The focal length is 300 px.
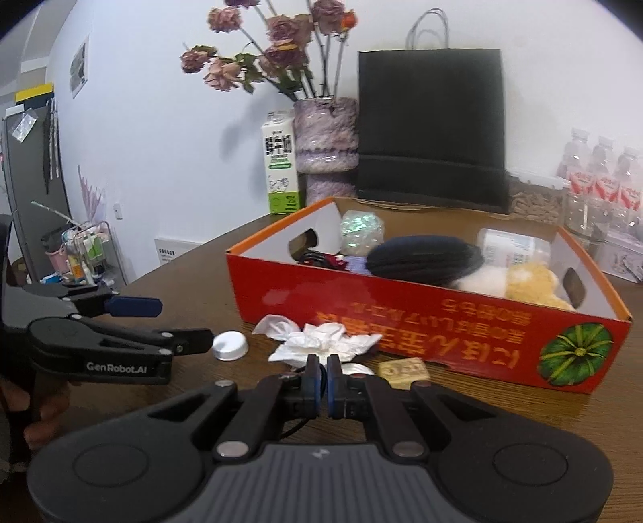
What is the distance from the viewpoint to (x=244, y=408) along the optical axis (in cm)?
7.4

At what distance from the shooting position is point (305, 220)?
1.177 feet

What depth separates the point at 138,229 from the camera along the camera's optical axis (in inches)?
48.33

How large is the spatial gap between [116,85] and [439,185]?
4.813ft

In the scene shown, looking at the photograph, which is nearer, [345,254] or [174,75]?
[345,254]

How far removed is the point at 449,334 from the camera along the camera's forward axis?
189mm

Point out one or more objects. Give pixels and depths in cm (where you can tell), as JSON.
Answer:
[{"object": "white cap", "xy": [356, 368]}, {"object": "crumpled tissue", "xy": [321, 342], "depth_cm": 21.3}, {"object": "black cable", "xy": [297, 427]}, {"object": "water bottles", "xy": [603, 180]}]

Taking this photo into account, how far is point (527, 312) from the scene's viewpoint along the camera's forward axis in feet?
0.505

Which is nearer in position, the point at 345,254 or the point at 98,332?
the point at 98,332

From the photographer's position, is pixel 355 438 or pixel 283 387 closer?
pixel 283 387

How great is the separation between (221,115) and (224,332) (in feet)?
2.424

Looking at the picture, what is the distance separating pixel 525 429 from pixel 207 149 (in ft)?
3.200

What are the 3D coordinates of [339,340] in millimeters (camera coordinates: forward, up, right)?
(218, -37, 12)

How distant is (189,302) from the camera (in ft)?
1.079

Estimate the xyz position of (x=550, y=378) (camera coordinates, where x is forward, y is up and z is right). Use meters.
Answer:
(0.165, -0.065, 0.167)

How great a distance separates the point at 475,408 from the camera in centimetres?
7.1

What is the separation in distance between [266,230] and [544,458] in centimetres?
29.1

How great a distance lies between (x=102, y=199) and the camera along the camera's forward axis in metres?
1.339
